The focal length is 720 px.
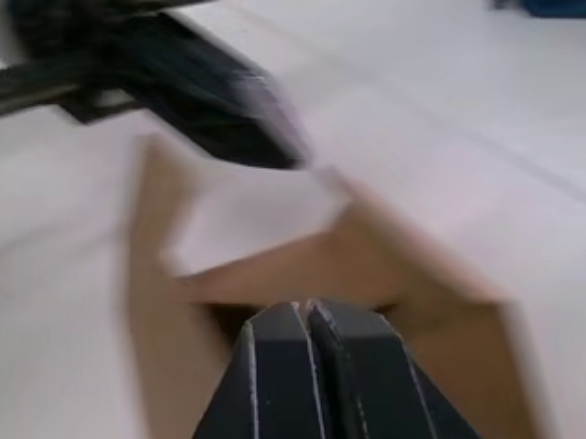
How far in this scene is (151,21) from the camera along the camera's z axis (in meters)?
0.229

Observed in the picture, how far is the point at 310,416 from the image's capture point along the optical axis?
0.067 meters

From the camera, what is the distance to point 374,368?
7.2 centimetres

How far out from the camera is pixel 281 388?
0.230 ft

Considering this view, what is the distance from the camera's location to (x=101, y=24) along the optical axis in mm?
221

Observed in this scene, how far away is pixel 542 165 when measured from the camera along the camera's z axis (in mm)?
350

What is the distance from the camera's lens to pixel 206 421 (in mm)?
69
